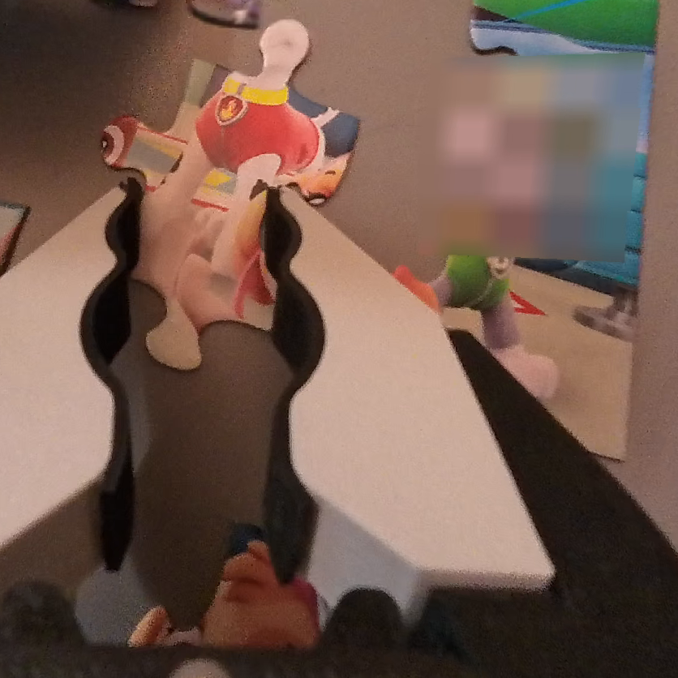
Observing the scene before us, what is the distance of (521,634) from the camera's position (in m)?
0.067

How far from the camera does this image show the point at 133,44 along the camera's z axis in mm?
147

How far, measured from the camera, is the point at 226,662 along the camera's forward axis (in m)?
0.055

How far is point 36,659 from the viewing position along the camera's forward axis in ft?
0.171

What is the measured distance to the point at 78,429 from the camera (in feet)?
0.243

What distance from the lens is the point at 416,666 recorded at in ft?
0.193

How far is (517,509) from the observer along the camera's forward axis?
7.7 centimetres
